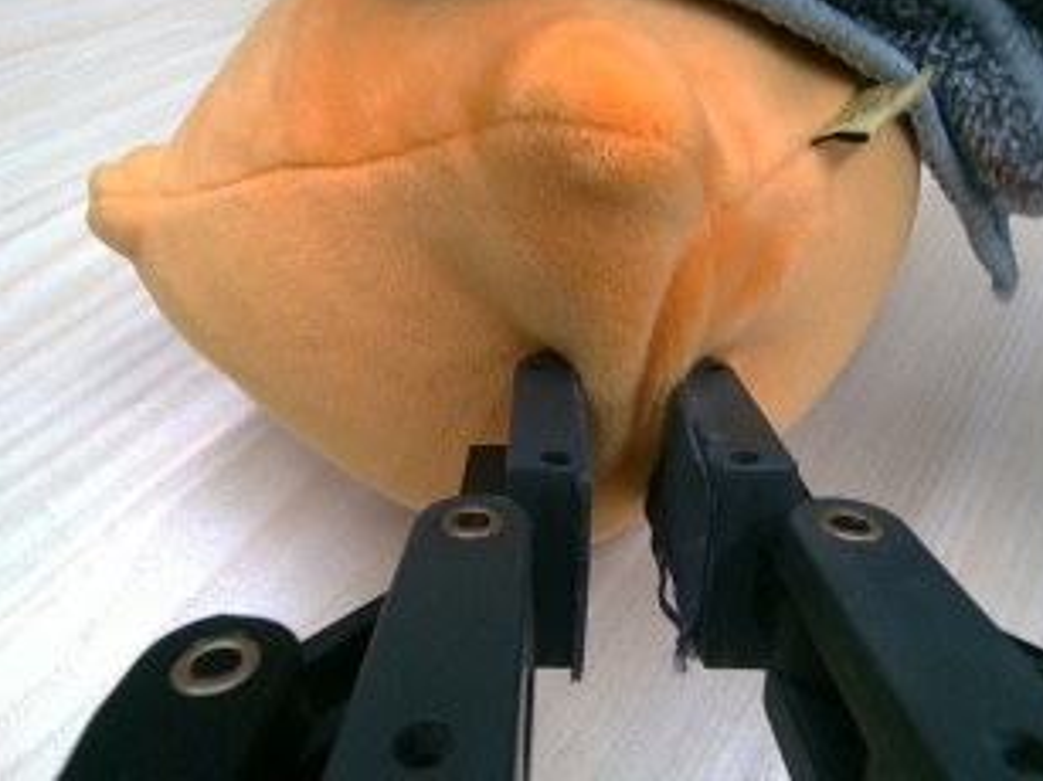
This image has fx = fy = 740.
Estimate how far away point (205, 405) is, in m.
0.168
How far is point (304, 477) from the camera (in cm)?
16.0
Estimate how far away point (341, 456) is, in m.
0.116
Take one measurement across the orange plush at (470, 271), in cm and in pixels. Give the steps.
Actual size ≈ 9.0 cm
Edges: (306, 436), (733, 8)
Apparent size = sqrt((733 - 306)^2 + (436 - 8)^2) = 605 px
